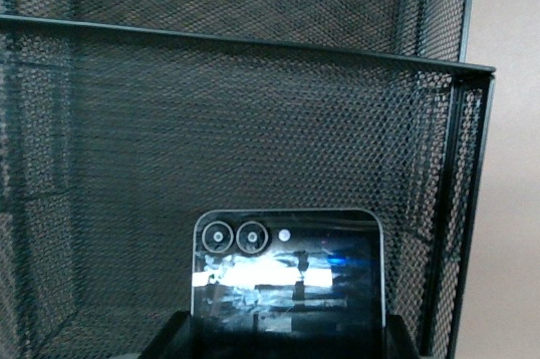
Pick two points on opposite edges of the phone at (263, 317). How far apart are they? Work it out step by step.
Physical size ≈ 7.2 cm
Edge pixels: (192, 317), (384, 317)
Size in the image = 384 − 192 = 192 px
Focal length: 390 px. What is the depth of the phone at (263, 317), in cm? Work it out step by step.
Distance = focal length × physical size / size in the image = 390 × 7.2 / 192 = 14.6 cm
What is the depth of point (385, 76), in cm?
30.2
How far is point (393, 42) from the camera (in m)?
0.301
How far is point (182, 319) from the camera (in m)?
0.145
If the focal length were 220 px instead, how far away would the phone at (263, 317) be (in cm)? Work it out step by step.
Distance = focal length × physical size / size in the image = 220 × 7.2 / 192 = 8.2 cm
